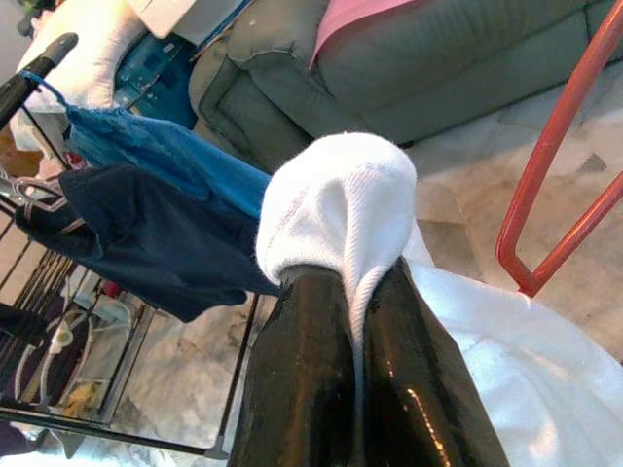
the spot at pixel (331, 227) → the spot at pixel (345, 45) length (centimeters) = 92.7
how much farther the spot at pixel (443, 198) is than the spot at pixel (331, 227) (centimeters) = 93.0
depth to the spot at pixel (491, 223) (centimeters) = 89.8
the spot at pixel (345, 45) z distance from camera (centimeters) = 89.9
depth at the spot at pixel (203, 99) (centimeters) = 112.4
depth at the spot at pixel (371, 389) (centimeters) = 6.4
